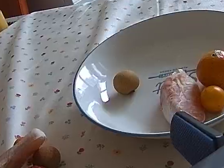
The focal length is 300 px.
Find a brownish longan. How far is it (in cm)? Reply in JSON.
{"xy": [126, 83], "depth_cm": 31.1}
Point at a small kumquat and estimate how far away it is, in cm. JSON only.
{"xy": [212, 98], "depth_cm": 23.5}
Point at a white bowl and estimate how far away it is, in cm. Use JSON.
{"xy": [144, 37], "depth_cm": 37.0}
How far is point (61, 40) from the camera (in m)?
0.523
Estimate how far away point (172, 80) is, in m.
0.274
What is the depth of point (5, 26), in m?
0.681
